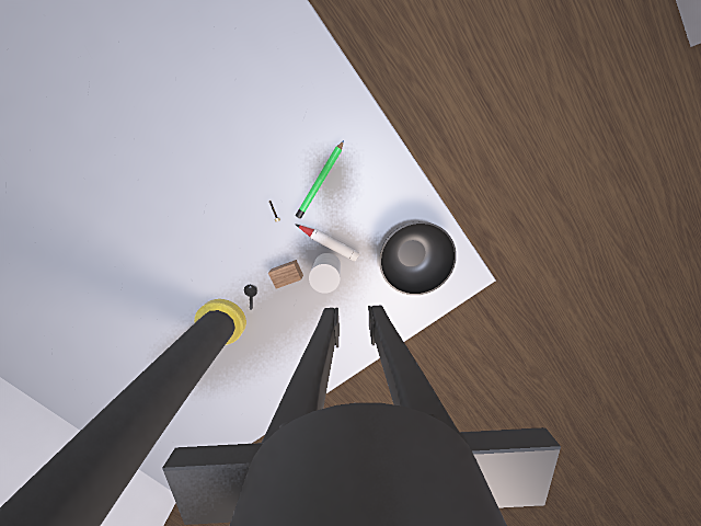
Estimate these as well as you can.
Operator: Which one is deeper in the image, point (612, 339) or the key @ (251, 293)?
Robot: point (612, 339)
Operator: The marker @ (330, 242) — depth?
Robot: roughly 433 mm
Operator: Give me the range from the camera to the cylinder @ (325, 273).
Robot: roughly 399 mm
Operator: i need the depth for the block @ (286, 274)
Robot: roughly 443 mm
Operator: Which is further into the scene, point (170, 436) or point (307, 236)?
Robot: point (170, 436)
